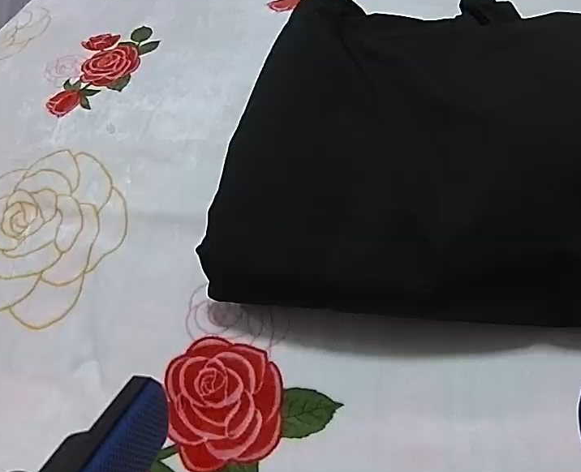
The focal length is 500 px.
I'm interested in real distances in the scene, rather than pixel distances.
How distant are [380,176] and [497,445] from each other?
181mm

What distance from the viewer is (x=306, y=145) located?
32.5 cm

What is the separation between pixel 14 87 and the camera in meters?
0.570

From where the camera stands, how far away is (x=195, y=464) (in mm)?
286

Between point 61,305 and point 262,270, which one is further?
point 61,305

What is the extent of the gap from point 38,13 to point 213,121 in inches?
18.68

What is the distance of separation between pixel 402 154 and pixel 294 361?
151 millimetres

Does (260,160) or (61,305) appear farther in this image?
(61,305)

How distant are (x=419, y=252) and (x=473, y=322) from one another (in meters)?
0.079

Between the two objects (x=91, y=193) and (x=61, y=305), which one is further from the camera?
(x=91, y=193)

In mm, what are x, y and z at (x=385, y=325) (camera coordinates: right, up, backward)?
(63, -60, -324)

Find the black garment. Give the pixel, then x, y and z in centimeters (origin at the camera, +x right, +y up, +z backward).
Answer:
(533, 173), at (13.7, 3.6, -25.7)

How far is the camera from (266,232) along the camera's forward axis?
0.304 meters

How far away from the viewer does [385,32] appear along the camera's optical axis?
1.333 ft

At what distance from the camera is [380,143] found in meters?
0.319

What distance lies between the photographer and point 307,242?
29.6 centimetres

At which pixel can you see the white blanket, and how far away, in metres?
(54, 132), 0.515 metres

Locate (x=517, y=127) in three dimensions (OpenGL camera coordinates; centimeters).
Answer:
(13.6, 6.7, -27.6)

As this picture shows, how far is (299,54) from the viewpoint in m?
0.374
